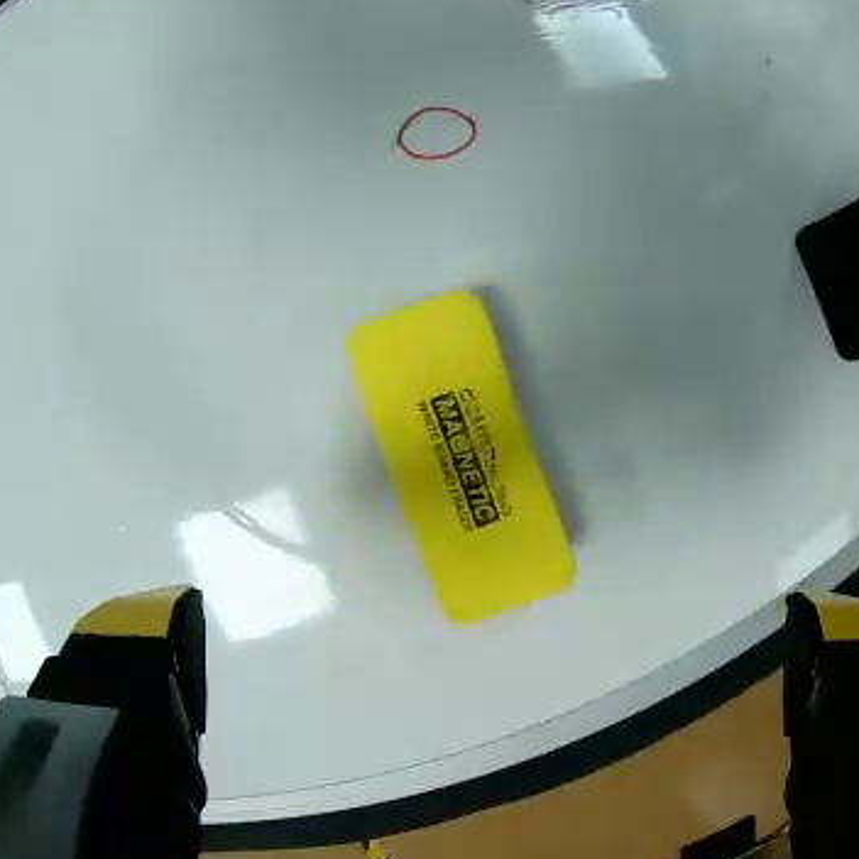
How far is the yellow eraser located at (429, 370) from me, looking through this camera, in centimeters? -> ~17.1 centimeters
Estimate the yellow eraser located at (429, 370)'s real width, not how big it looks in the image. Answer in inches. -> ~1.9 inches
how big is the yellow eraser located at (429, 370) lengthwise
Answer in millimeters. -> ~109 millimeters
